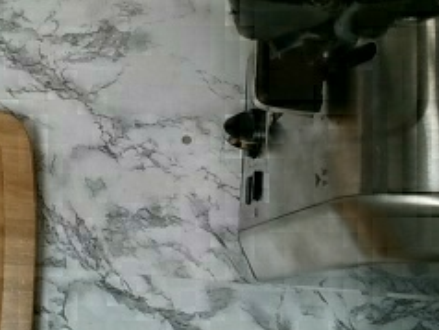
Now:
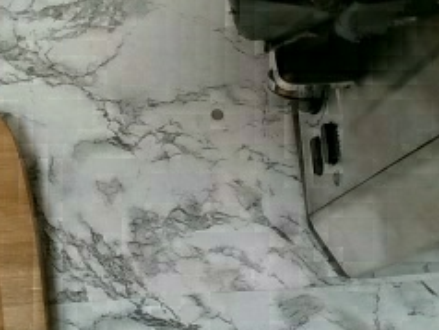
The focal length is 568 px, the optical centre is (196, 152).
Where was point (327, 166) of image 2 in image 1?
[253, 201]
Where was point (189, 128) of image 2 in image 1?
[163, 147]
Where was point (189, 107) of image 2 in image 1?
[165, 131]
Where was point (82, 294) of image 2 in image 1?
[62, 262]
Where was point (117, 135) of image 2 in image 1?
[106, 145]
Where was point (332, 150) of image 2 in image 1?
[257, 191]
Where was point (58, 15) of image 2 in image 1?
[74, 42]
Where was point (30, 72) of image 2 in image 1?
[47, 85]
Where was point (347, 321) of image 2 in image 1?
[256, 312]
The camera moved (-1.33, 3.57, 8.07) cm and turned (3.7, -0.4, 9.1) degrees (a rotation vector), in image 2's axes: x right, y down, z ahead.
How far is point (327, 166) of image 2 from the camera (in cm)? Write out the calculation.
In image 1: (253, 201)
Lens distortion: small
Without the rotation = (253, 201) rotated by (-3.7, 0.4, -9.1) degrees = (267, 228)
Shift in y = 228 - 166 = 62 px
Pixels from centre = 228 - 152 = 76 px
Depth = (focal length * move down - pixels from centre * move ahead) / shift = (568 * 3.57 - 76 * 8.07) / 62 = (2027.76 - 613.32) / 62 = 1414.44 / 62 = 22.8 cm
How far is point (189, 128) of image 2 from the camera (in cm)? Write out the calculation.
In image 1: (163, 147)
Lens distortion: small
Without the rotation = (163, 147) rotated by (-3.7, 0.4, -9.1) degrees = (169, 189)
Shift in y = 189 - 128 = 61 px
Pixels from centre = 189 - 152 = 37 px
Depth = (focal length * move down - pixels from centre * move ahead) / shift = (568 * 3.57 - 37 * 8.07) / 61 = (2027.76 - 298.59) / 61 = 1729.17 / 61 = 28.3 cm
